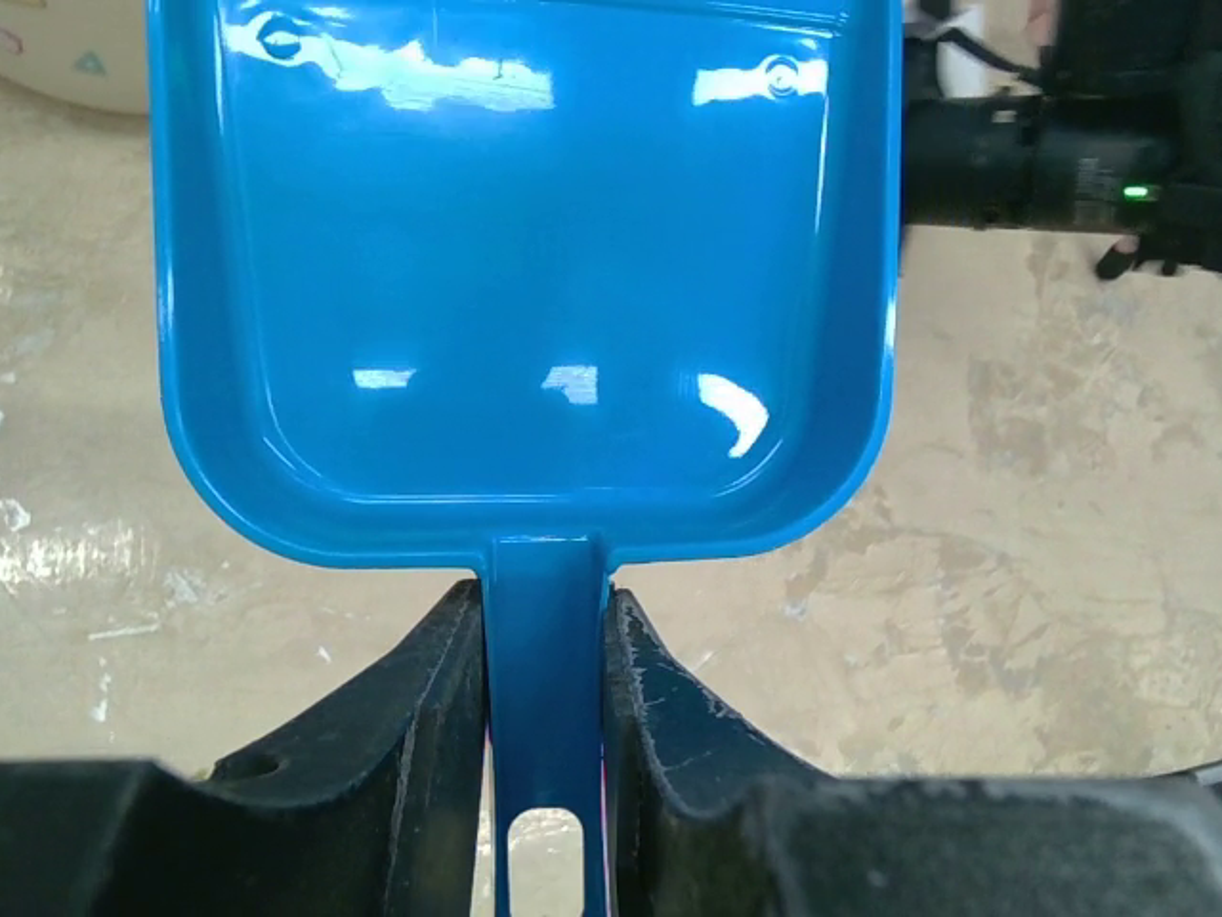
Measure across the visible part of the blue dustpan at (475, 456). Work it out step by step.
Real size: about 11.0 cm
Opposite edges: (180, 456), (873, 456)
Apparent size = 873 - 180 = 693 px
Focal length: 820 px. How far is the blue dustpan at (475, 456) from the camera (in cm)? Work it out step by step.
Distance from the camera = focal length * real size / apparent size = 820 * 11.0 / 693 = 13.0 cm
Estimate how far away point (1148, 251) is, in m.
0.328
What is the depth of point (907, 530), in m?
0.514
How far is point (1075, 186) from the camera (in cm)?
33.0
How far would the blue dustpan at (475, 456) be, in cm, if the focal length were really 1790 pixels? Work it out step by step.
Distance from the camera = focal length * real size / apparent size = 1790 * 11.0 / 693 = 28.4 cm
